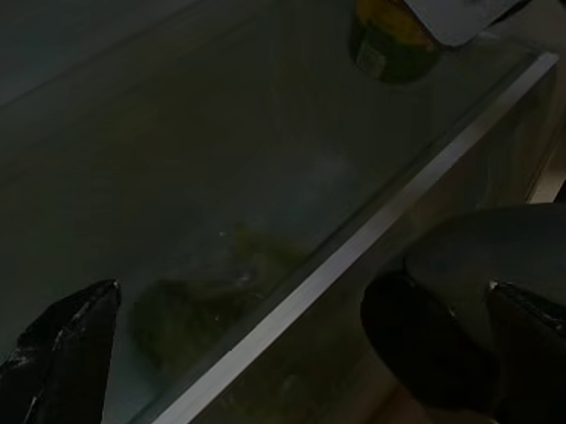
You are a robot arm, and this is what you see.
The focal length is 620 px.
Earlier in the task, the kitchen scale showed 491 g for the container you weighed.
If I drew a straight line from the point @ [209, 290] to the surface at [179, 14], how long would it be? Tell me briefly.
About 0.222 metres.
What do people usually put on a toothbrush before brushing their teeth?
Toothpaste
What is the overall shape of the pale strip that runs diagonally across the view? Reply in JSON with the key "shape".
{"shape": "long, straight and narrow"}
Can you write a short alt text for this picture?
A dim wrist-camera view of a clear panel with a pale strip along its edge, with blurry green shapes beneath it and dark gripper fingers in front.
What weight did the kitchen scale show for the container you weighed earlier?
The kitchen scale showed 491 g for the container.
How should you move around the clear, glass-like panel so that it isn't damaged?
Move slowly and avoid knocking or pressing hard on the panel with the gripper.
